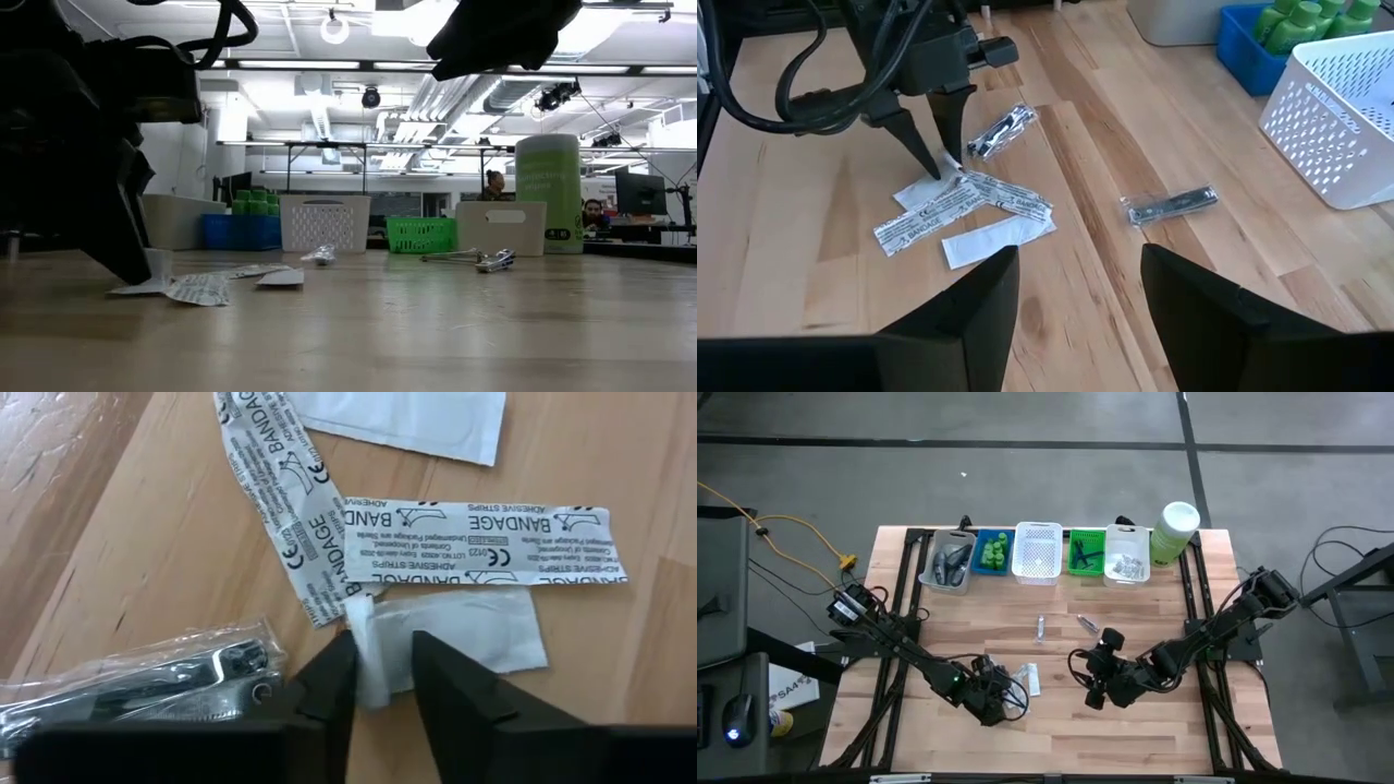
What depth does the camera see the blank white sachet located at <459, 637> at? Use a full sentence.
In camera coordinates, the blank white sachet located at <459, 637> has a depth of 9.6 cm.
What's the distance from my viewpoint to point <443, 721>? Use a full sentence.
The range from the camera to point <443, 721> is 7.9 cm.
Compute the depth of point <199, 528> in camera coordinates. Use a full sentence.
The range from the camera to point <199, 528> is 9.5 cm.
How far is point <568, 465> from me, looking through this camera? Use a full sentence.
Relative to the camera, point <568, 465> sits at a depth of 10.0 cm.
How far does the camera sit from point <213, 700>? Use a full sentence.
The z-distance from the camera to point <213, 700> is 9.2 cm.
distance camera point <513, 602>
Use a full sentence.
The depth of point <513, 602> is 9.7 cm.
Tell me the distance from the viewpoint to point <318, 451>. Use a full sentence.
Relative to the camera, point <318, 451> sits at a depth of 10.0 cm.
